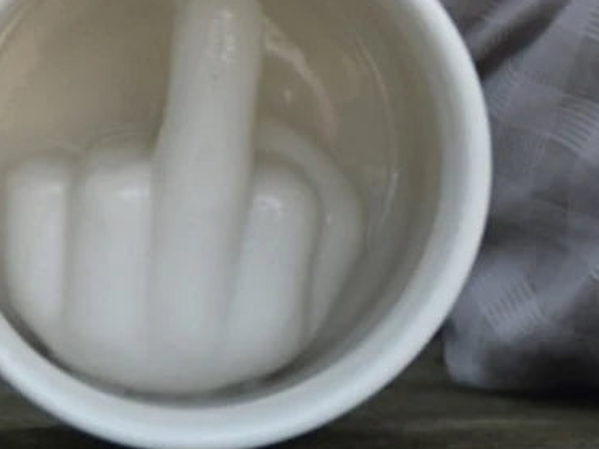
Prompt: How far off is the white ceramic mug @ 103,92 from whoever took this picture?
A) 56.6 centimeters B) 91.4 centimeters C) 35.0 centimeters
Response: A) 56.6 centimeters

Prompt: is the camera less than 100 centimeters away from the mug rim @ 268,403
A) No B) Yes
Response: B) Yes

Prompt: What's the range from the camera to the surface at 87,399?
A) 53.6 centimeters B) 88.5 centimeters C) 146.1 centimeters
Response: A) 53.6 centimeters

